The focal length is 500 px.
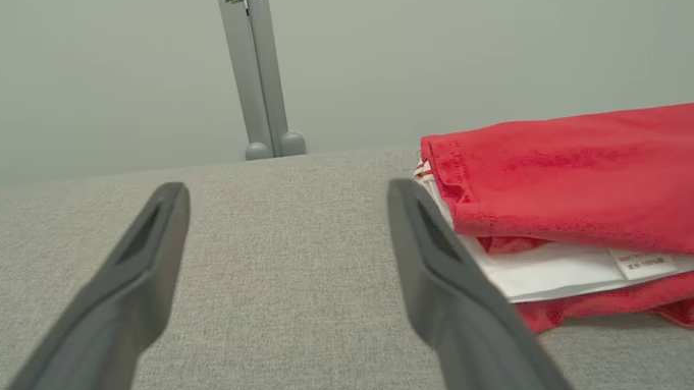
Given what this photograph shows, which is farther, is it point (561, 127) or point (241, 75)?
point (241, 75)

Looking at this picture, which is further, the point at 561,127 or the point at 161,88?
the point at 161,88

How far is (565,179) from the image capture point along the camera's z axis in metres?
0.302

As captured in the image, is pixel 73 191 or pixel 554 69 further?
pixel 554 69

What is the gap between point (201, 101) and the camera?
746 mm

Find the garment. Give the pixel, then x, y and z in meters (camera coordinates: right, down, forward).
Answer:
(647, 188), at (0.152, -0.004, 0.279)

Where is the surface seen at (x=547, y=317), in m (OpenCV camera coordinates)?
(0.100, 0.061, 0.277)

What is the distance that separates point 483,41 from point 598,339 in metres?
0.563

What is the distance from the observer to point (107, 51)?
0.690m

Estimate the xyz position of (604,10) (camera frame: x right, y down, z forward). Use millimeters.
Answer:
(361, -261, 745)

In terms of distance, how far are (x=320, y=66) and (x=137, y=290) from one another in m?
0.699

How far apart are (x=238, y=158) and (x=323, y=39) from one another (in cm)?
23.3

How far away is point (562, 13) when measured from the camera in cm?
74.1

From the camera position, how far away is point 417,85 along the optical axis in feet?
2.541

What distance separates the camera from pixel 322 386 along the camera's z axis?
0.255m

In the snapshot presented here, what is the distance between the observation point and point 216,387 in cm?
25.5

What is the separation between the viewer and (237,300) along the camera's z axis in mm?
304

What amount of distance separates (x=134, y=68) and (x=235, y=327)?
21.94 inches
